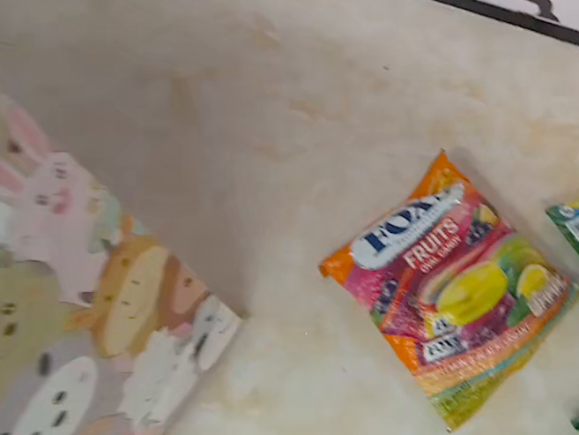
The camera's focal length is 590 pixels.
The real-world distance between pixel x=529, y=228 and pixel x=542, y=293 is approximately 2.8 in.
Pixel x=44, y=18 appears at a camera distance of 25.7 in.
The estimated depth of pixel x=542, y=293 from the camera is 15.4 in.
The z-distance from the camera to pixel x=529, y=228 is 17.6 in.
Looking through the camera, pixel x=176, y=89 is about 22.9 in away.
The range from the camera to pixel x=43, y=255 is 10.5 in.
